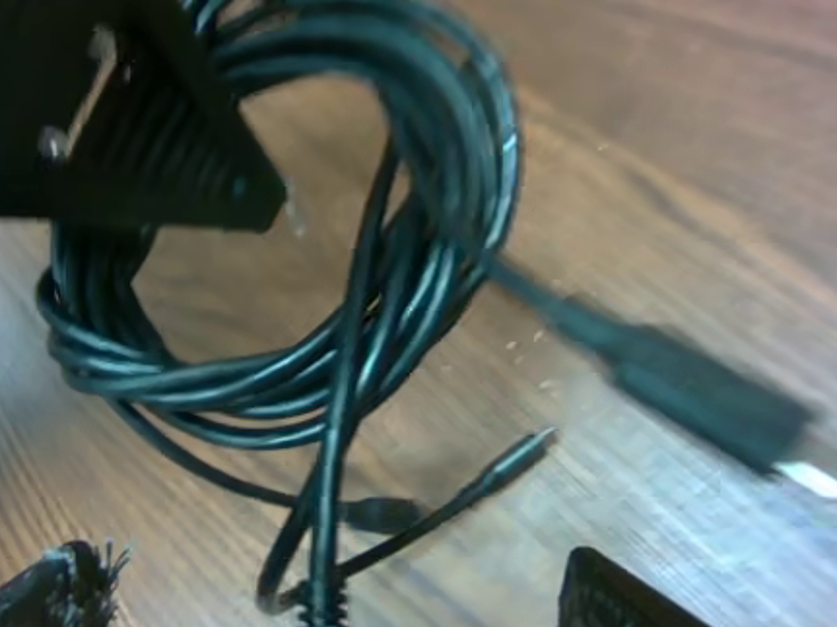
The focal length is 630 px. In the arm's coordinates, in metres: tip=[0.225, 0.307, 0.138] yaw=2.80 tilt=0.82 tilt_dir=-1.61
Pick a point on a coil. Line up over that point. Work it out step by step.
Coil: pixel (307, 369)
Where the gripper would land: (346, 577)
Error right in the image ≈ -0.011 m
Error up in the image ≈ 0.036 m
Image right, in the arm's axes = (cos(yaw), sin(yaw)) = (cos(2.80), sin(2.80)) = (-0.942, 0.335)
Image up, in the arm's axes = (-sin(yaw), cos(yaw)) = (-0.335, -0.942)
Move = error right * image right + error up * image up = -0.011 * (-0.942, 0.335) + 0.036 * (-0.335, -0.942) = (-0.002, -0.038) m
New position = tip + move = (0.225, 0.307) + (-0.002, -0.038) = (0.223, 0.269) m
Distance to move = sqrt((-0.002)^2 + (-0.038)^2) = 0.038 m
Lined up before the move (within 0.02 m)? 0.038 >= 0.02, so no
